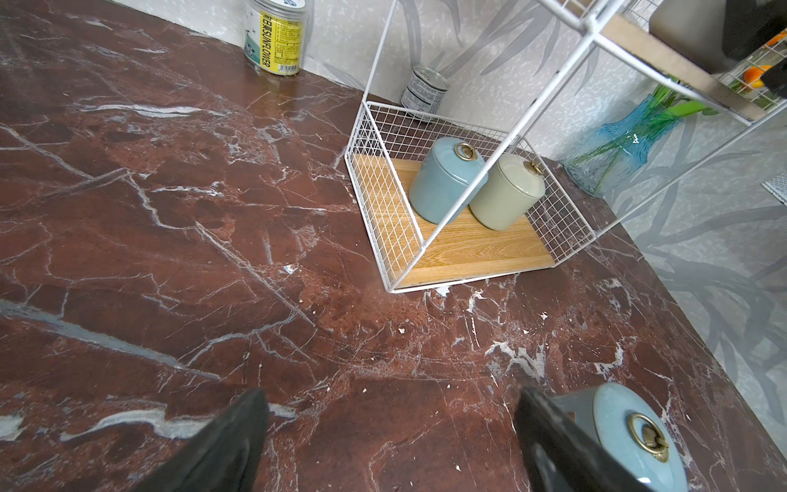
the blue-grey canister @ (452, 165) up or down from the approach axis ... up
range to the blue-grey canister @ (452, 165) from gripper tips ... 10.1 in
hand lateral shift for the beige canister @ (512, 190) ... 6.0 in to the right
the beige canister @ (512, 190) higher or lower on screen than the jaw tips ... higher
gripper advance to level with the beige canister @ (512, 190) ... 10.9 in
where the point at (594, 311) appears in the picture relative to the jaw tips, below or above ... above
